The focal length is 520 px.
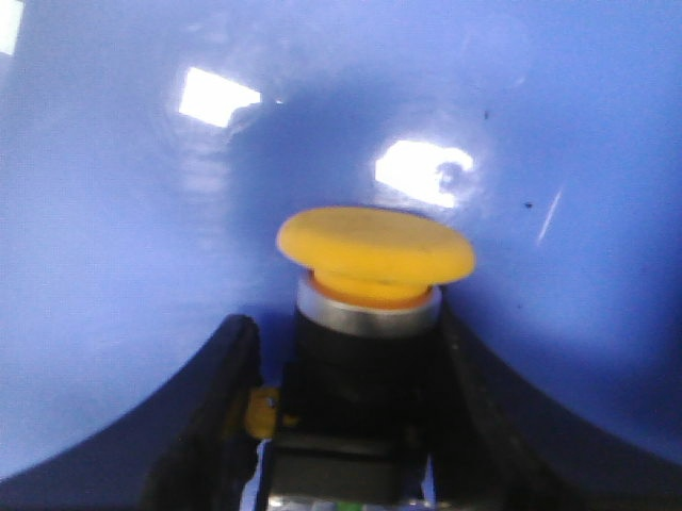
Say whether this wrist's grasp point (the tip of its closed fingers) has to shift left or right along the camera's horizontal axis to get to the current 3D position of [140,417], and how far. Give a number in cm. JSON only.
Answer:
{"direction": "left", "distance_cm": 3.0}

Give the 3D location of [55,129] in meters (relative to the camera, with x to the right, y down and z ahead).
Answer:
(-0.064, -0.023, 0.118)

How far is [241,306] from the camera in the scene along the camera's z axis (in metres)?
0.13

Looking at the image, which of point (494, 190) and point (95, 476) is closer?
point (95, 476)

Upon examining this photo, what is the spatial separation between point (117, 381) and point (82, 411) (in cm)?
1.2

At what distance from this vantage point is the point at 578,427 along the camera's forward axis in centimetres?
7.7

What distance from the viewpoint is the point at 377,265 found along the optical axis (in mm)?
101

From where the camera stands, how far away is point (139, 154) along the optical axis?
0.392 feet

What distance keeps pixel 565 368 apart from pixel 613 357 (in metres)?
0.01

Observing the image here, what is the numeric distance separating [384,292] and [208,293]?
0.148ft

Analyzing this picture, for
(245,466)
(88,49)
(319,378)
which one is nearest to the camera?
(245,466)

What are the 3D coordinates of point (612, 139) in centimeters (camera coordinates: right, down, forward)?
(6.0, -2.1, 11.9)

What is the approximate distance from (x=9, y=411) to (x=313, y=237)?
3.57 inches

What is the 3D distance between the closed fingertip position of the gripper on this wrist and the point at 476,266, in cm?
4.2

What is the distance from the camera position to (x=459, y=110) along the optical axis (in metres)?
0.12

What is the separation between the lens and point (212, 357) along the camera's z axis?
0.333ft

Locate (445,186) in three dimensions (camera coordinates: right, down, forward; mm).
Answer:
(24, -11, 121)

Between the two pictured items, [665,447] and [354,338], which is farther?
[665,447]

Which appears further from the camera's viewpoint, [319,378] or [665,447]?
[665,447]

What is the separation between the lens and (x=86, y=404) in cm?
13.0

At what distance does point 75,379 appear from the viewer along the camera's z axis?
129 millimetres

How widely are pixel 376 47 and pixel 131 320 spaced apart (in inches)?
3.36

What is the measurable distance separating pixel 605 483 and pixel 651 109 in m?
0.09

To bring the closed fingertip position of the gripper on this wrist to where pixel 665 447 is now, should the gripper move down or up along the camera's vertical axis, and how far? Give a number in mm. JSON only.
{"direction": "down", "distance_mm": 21}

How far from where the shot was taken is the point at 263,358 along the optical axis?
129 mm

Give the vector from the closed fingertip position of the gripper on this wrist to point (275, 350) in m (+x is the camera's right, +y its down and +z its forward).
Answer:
(-0.016, -0.004, 0.012)

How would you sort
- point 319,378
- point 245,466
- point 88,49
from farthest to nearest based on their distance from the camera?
point 88,49 → point 319,378 → point 245,466
